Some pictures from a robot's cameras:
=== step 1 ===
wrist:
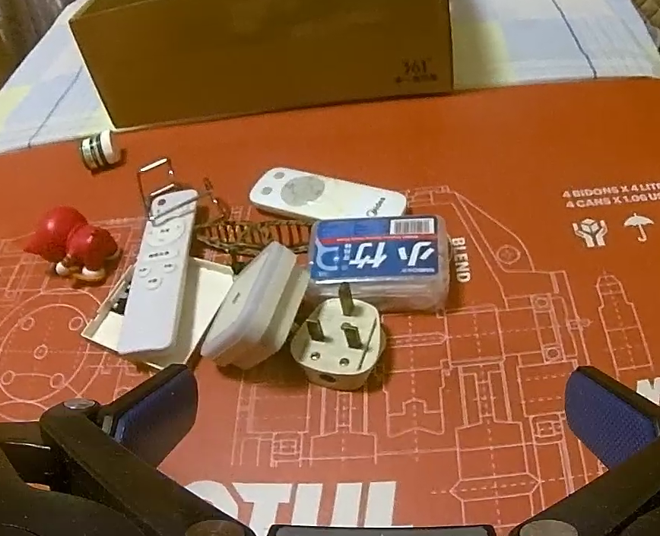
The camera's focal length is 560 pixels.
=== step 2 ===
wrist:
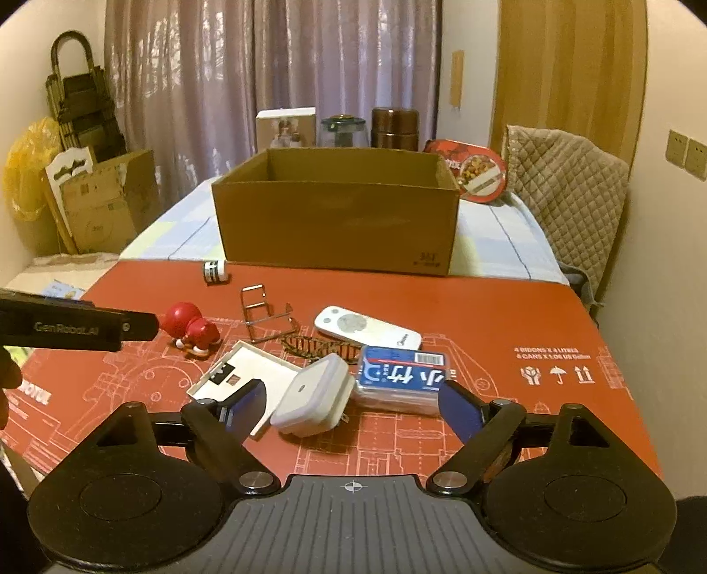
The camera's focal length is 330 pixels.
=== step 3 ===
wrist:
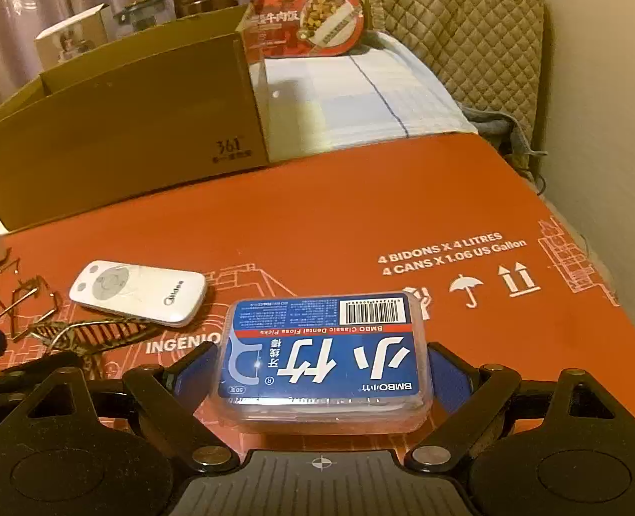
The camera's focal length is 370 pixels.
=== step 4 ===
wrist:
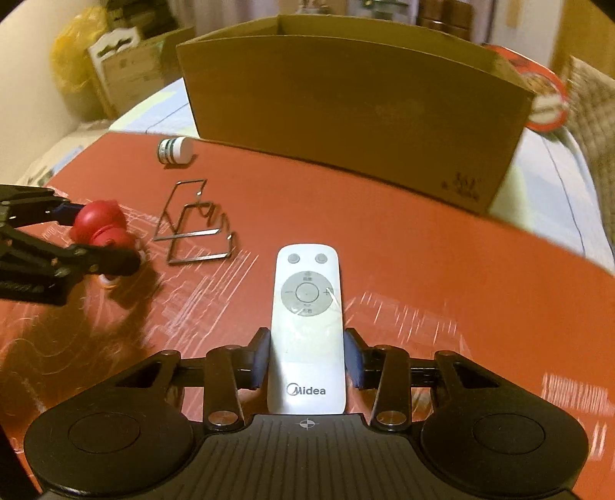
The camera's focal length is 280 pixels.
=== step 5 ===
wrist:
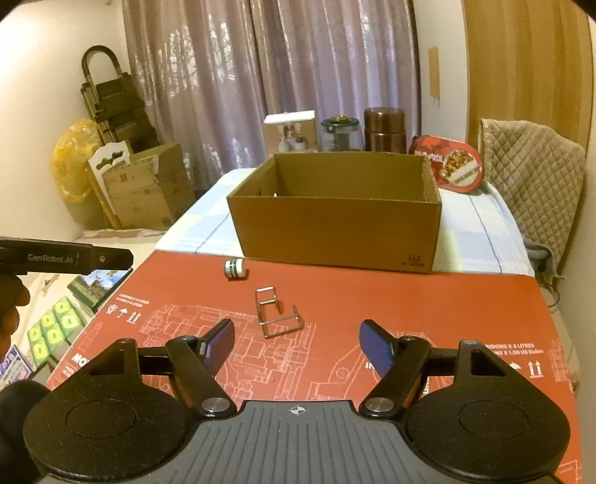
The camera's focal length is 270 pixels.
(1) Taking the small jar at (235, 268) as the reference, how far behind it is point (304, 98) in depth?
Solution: Approximately 94.2 cm
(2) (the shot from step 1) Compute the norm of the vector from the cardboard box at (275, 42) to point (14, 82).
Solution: Approximately 46.1 cm
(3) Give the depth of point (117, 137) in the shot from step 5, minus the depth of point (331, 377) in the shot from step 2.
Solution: 120.4 cm
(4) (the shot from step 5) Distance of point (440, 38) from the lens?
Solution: Approximately 66.1 cm
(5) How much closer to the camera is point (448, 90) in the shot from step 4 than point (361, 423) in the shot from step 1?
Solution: 14.0 cm
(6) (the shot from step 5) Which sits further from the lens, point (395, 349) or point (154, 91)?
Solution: Point (154, 91)
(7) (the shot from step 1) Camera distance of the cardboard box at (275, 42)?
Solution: Approximately 44.5 cm
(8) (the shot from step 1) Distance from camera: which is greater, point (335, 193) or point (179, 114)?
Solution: Point (179, 114)
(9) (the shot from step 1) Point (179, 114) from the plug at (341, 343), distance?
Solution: Approximately 31.2 cm
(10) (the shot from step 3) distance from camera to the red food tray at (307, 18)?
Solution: Approximately 52.1 cm
